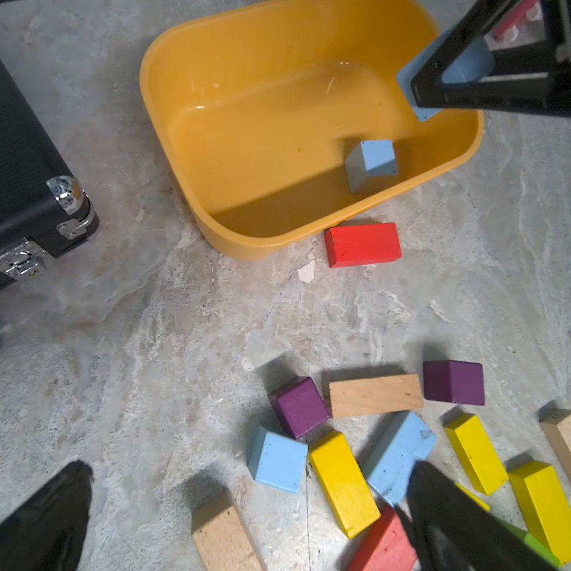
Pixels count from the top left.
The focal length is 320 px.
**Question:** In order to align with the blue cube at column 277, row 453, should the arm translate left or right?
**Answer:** Right, as far as I can tell.

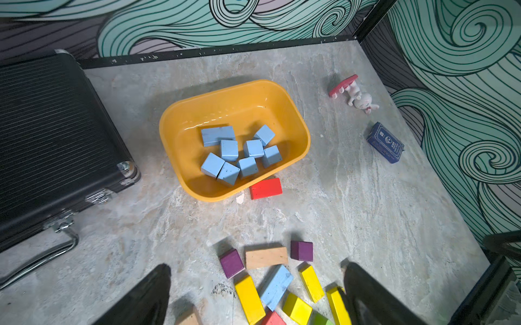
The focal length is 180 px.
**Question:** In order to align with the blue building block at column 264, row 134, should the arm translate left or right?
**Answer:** Right, as far as I can tell.

